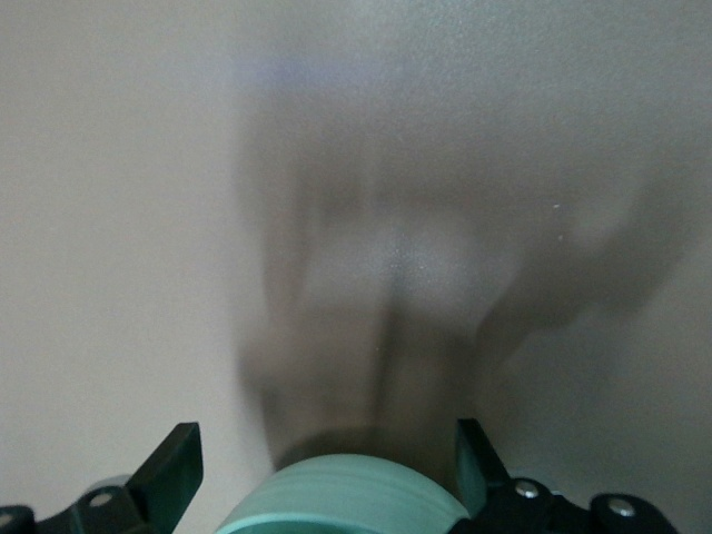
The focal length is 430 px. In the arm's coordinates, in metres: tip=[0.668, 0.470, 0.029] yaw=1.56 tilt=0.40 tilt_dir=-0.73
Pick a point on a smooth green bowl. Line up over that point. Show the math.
Smooth green bowl: pixel (337, 494)
Going straight down, the gripper lands at: (348, 384)
Offset right in the picture ~ 0.009 m (measured in the arm's xy plane; from this camera angle, the point appears left of the landing spot)
Offset up in the picture ~ -0.007 m
Picture right, in the arm's axes = (cos(yaw), sin(yaw)) = (cos(1.56), sin(1.56)) = (0.011, 1.000)
Picture up, in the arm's axes = (-sin(yaw), cos(yaw)) = (-1.000, 0.011)
Move = offset right * picture right + offset up * picture up = 0.009 * (0.011, 1.000) + (-0.007) * (-1.000, 0.011) = (0.007, 0.009) m
Goal = tip + move = (0.668, 0.470) + (0.007, 0.009) = (0.675, 0.479) m
Length of the move = sqrt(0.007**2 + 0.009**2) = 0.011 m
Lined up before moving (within 0.02 m)? 0.011 < 0.02, so yes
